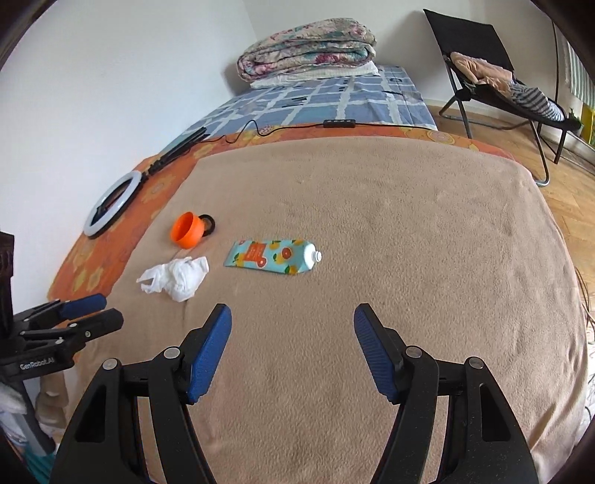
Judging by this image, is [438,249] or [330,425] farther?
[438,249]

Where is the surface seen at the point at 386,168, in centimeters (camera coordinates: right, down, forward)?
(12.9, -11.0, 28.6)

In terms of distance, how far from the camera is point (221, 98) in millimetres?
1036

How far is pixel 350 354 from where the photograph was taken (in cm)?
16.2

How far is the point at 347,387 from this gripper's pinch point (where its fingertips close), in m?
0.081

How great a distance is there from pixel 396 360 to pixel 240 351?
15.1cm

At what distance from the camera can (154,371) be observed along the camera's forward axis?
0.197 ft

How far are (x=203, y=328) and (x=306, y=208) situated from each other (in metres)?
0.208

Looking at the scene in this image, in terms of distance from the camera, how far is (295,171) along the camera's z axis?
1.066 feet

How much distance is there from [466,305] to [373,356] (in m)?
0.143

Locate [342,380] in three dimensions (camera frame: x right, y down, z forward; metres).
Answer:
(0.037, 0.101, 0.151)

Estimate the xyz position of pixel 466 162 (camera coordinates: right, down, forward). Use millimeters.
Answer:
(267, -131, 259)

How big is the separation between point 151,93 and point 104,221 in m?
0.626

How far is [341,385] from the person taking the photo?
0.148 meters

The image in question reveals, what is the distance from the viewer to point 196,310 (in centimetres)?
21.9

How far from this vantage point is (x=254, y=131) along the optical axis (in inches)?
19.89

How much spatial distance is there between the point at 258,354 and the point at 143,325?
0.156m

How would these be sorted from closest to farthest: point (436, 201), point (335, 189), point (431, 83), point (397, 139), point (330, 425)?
point (330, 425) → point (436, 201) → point (335, 189) → point (397, 139) → point (431, 83)

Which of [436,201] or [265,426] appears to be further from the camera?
[436,201]

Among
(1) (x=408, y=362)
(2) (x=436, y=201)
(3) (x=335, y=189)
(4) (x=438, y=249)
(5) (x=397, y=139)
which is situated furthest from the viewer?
(5) (x=397, y=139)

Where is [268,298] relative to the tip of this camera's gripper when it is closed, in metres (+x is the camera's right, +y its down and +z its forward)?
(-0.024, 0.011, 0.081)

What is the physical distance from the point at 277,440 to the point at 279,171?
33.6 centimetres

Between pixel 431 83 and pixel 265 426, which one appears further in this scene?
pixel 431 83

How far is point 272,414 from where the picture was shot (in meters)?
0.144

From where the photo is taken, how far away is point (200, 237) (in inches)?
10.92

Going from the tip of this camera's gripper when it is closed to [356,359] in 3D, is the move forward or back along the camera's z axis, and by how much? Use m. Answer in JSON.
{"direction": "forward", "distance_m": 0.029}

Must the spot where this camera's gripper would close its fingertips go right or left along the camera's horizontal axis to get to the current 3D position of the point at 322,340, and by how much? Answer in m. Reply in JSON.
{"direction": "right", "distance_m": 0.023}
